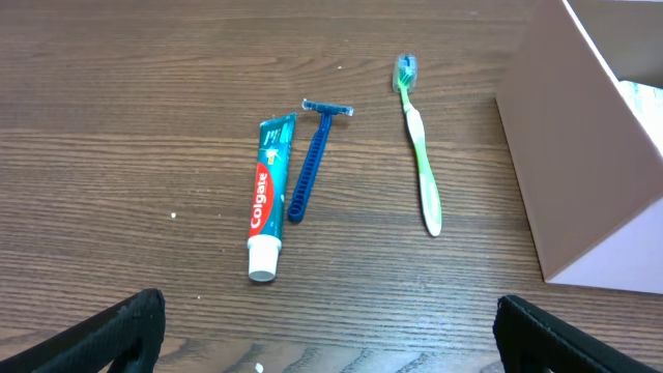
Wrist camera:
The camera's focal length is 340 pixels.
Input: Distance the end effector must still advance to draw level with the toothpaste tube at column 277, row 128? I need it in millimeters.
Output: about 191 millimeters
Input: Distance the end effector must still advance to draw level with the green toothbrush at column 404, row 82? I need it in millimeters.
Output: about 251 millimeters
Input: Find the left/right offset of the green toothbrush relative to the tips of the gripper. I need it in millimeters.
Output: right 66 millimeters
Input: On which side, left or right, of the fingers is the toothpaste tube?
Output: left
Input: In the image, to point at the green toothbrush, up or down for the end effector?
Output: up
